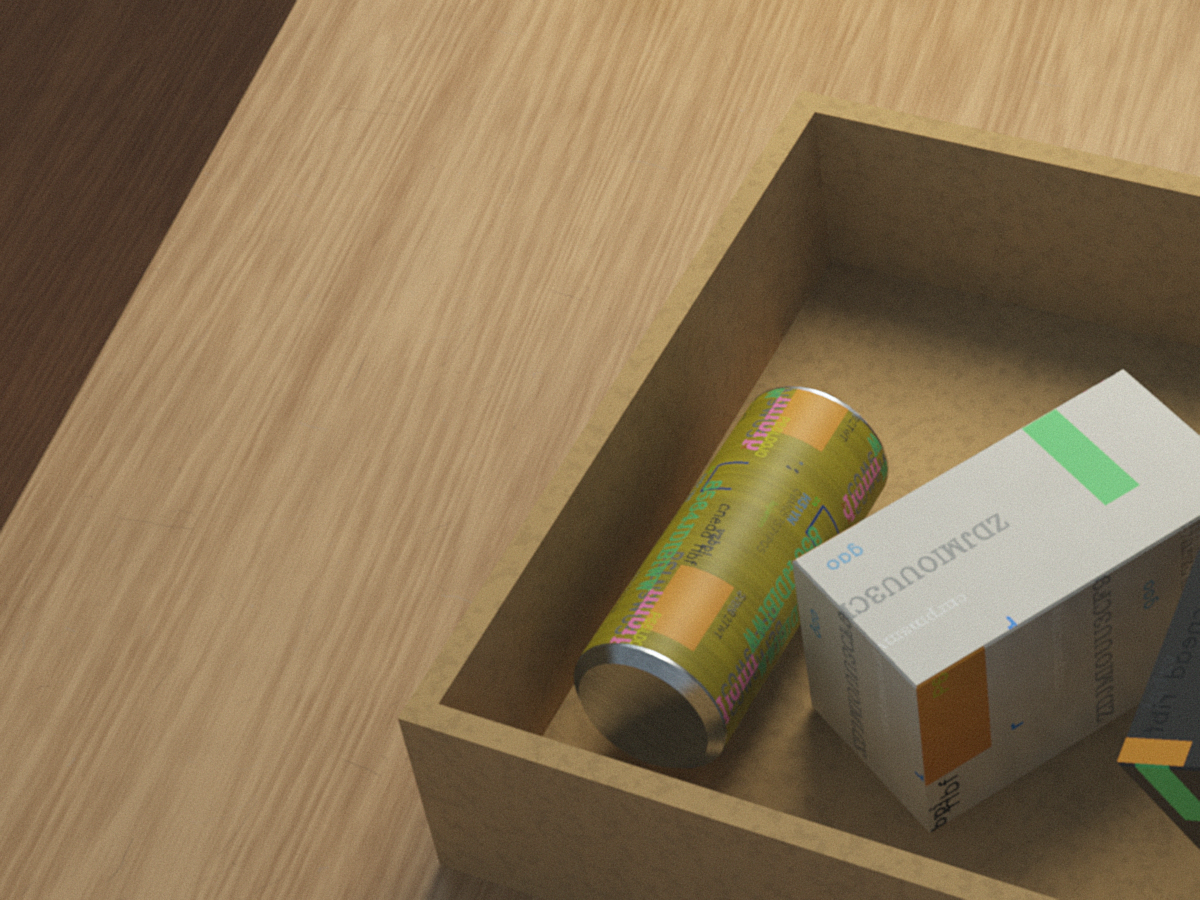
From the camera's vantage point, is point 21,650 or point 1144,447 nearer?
point 1144,447

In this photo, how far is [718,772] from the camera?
1.007 m

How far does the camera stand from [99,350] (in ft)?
6.965

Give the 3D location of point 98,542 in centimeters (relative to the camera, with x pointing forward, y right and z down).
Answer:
(111.7, -17.7, 3.3)

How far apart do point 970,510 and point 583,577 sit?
13.3 centimetres

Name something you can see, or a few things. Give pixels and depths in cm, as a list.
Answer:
- can [728, 579]: 98.7 cm

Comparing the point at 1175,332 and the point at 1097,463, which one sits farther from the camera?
the point at 1175,332

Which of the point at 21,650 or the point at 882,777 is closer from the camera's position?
the point at 882,777

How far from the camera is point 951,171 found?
3.607 ft

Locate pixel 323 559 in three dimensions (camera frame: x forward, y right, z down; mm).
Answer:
(1097, -96, 38)

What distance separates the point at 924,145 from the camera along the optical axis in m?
1.096

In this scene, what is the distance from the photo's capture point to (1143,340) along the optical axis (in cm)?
111.2

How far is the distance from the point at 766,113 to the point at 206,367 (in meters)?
0.240

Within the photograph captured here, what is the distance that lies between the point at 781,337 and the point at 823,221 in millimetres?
46

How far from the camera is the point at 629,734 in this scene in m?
0.992

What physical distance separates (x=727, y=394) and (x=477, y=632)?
175 millimetres

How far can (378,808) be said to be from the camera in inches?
40.12

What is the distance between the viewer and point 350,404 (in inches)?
45.17
